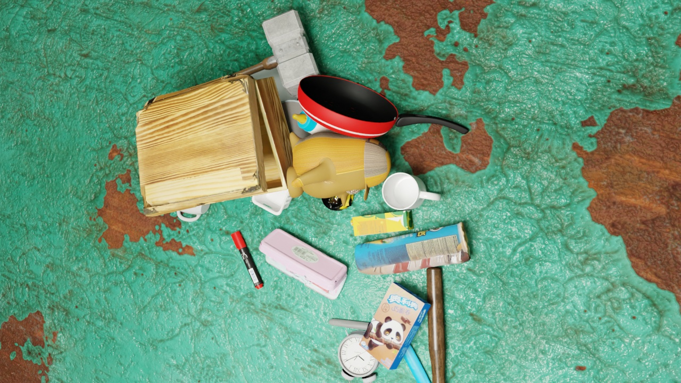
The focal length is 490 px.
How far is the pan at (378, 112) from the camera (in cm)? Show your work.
Opposite edges: (294, 117), (466, 133)
Actual size parallel to the image plane ~ 35.4 cm
Apparent size = sqrt((466 - 294)**2 + (133 - 117)**2) = 173 px
Depth = focal length * actual size / apparent size = 490 * 35.4 / 173 = 100.3 cm
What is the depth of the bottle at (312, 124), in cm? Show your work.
Opposite edges: (292, 115), (331, 131)
Actual size parallel to the image plane ~ 8.9 cm
Apparent size = sqrt((331 - 292)**2 + (131 - 115)**2) = 42 px
Depth = focal length * actual size / apparent size = 490 * 8.9 / 42 = 103.8 cm
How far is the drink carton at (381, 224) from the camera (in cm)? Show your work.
Opposite edges: (352, 226), (412, 219)
Actual size parallel to the image plane ~ 12.6 cm
Apparent size = sqrt((412 - 352)**2 + (226 - 219)**2) = 60 px
Depth = focal length * actual size / apparent size = 490 * 12.6 / 60 = 102.9 cm
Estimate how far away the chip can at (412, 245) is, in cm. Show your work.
Opposite edges: (356, 264), (467, 240)
Actual size parallel to the image plane ~ 23.3 cm
Apparent size = sqrt((467 - 356)**2 + (264 - 240)**2) = 114 px
Depth = focal length * actual size / apparent size = 490 * 23.3 / 114 = 100.1 cm
